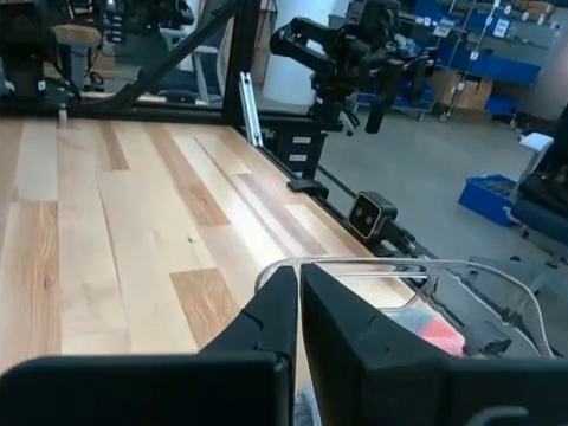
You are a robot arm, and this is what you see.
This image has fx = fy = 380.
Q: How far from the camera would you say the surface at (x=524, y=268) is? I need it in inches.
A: about 82.1 inches
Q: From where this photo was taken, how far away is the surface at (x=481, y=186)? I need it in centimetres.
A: about 292.8 centimetres
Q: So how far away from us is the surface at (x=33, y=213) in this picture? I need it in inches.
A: about 14.8 inches
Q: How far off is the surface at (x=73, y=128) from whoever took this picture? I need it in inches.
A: about 23.7 inches
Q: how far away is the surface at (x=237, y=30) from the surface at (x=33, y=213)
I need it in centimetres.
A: about 49.9 centimetres
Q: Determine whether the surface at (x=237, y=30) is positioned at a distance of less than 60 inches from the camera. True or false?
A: true
